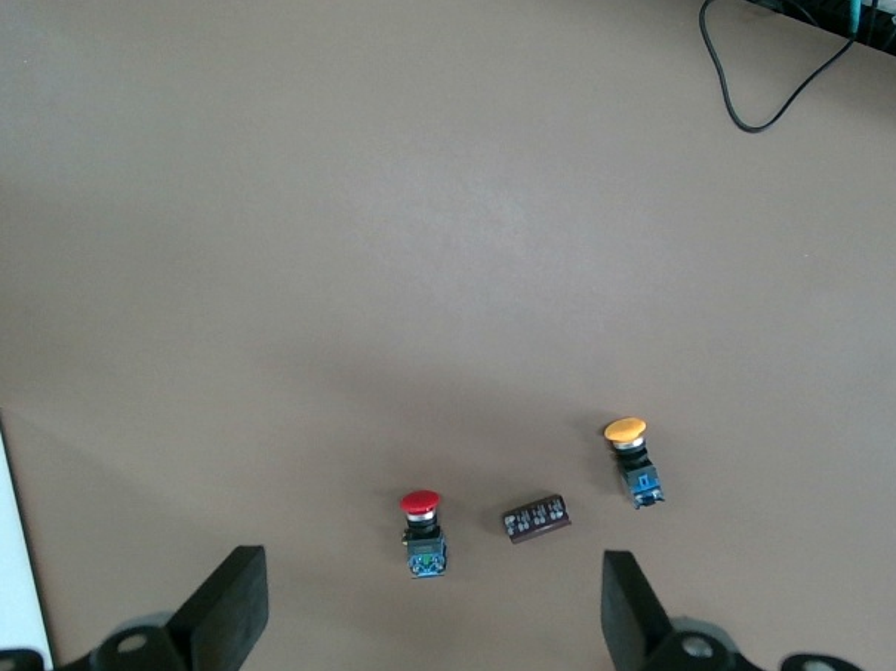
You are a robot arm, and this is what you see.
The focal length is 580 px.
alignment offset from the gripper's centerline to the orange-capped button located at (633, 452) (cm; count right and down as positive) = (16.0, 7.3)
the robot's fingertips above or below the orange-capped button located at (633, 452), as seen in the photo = below
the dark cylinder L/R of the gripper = right
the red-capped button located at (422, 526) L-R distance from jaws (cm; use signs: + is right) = -3.8
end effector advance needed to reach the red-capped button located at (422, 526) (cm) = 37.3
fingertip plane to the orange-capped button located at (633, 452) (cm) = 36.4
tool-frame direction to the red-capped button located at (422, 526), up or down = down
